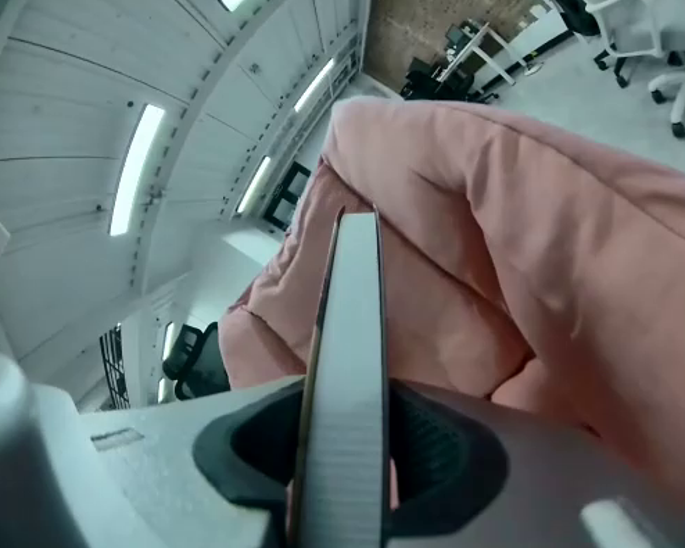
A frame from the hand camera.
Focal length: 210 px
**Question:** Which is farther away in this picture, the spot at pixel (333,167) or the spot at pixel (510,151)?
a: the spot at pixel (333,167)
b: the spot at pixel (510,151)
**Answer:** a

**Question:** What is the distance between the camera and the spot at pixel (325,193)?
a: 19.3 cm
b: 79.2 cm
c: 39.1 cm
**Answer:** c

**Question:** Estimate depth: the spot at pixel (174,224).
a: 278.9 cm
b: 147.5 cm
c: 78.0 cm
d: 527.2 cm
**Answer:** a

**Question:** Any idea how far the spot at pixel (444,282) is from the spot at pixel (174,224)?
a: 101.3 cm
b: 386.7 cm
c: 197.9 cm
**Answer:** b

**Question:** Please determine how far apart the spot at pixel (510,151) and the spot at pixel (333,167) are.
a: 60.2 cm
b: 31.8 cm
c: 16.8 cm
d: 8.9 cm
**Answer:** b

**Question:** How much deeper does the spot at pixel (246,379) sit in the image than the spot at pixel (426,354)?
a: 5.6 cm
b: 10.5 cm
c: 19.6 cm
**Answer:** b

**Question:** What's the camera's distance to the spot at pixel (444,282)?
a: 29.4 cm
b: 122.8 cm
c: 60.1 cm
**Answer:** a

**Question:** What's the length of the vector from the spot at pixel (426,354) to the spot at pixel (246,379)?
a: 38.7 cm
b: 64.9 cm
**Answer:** a

